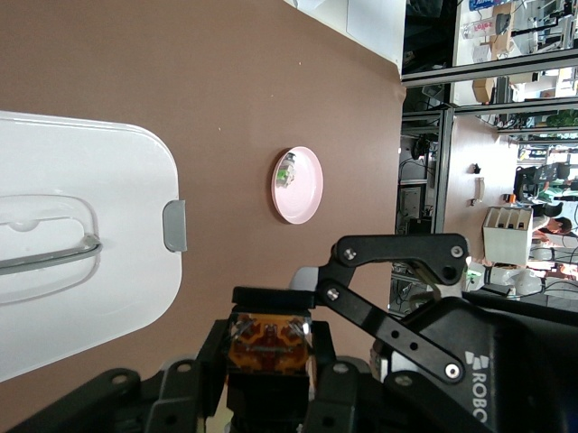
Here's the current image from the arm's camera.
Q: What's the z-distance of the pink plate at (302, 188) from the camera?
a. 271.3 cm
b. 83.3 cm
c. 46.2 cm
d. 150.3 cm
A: b
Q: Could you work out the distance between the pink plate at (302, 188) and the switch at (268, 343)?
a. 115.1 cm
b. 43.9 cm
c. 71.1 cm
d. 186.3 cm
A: c
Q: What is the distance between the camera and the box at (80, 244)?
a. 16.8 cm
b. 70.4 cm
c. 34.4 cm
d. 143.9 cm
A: c
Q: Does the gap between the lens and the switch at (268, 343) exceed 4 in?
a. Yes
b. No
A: a
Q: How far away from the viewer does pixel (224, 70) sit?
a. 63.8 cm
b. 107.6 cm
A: a
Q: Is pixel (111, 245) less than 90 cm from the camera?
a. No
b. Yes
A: b
